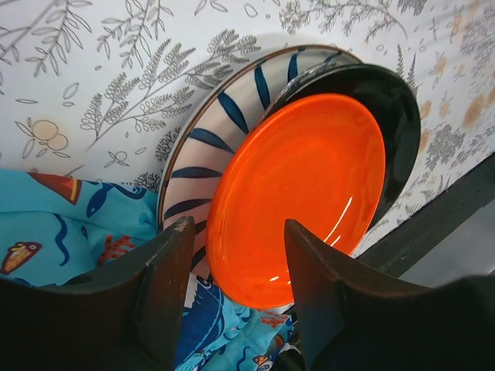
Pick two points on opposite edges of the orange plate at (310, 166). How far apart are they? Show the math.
True span ~ 14.3 cm
Edges: (211, 269), (378, 126)
Span in pixels = sqrt((378 - 211)**2 + (269 - 126)**2) = 220 px
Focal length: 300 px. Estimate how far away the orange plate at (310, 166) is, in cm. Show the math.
Depth = focal length * true span / span in pixels = 300 * 14.3 / 220 = 19.5 cm
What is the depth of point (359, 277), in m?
0.077
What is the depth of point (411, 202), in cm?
38.5
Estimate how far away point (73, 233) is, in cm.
13.3
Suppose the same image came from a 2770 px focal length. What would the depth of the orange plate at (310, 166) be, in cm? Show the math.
Depth = focal length * true span / span in pixels = 2770 * 14.3 / 220 = 180.1 cm
